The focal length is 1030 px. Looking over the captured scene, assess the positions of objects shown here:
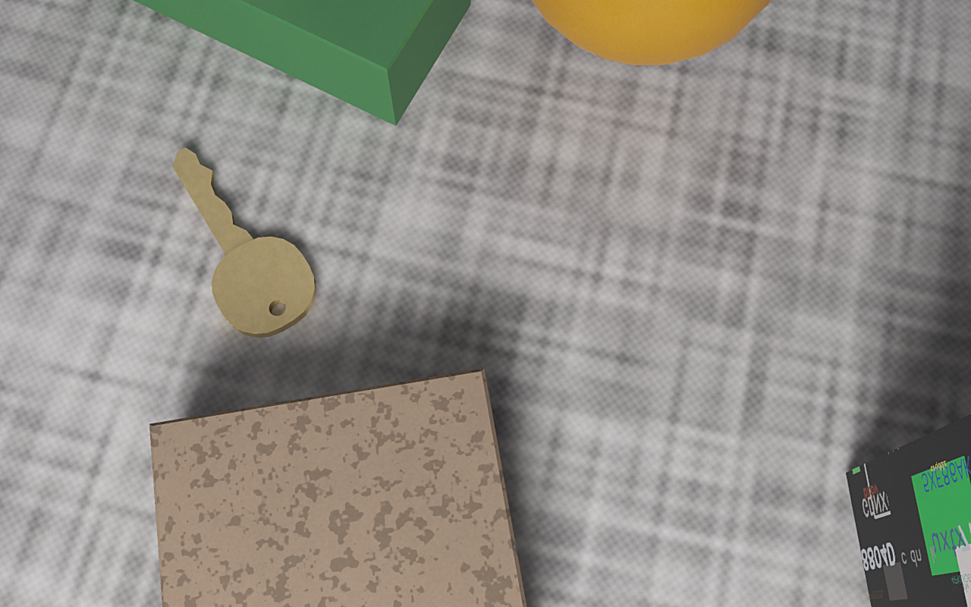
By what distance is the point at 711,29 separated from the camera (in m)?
0.232

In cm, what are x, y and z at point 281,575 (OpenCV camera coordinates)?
(-4.1, 5.4, 20.6)

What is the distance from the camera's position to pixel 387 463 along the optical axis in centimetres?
21.3

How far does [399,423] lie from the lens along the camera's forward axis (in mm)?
216

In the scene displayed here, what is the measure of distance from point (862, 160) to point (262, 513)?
0.169 meters

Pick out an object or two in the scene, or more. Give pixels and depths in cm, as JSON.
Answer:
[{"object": "key", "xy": [249, 263], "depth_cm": 24.6}]

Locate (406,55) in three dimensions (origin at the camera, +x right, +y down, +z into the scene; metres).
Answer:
(-0.019, -0.059, 0.243)

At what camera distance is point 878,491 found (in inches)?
8.51

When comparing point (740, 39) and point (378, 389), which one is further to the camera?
point (740, 39)

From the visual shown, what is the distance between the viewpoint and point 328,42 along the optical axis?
9.39 inches

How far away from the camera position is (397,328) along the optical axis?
245mm

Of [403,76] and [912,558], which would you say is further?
[403,76]

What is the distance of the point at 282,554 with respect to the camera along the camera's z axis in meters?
0.207

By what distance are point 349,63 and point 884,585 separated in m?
0.166

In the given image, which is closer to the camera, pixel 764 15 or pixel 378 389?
pixel 378 389

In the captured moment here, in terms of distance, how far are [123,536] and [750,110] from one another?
18.3cm

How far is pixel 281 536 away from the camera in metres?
0.208

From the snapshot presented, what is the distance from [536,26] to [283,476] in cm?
13.5
